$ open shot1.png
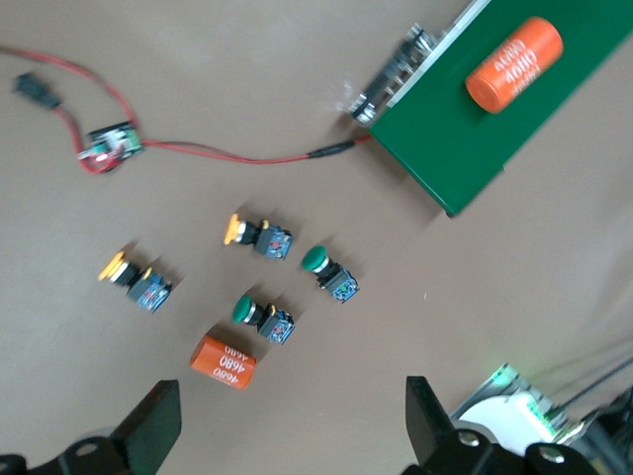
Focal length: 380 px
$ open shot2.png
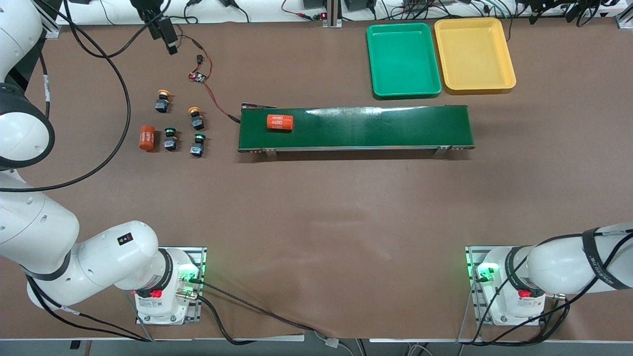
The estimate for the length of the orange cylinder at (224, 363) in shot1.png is 86 millimetres.
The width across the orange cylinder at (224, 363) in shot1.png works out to 46 millimetres.
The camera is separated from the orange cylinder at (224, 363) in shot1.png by 502 millimetres.
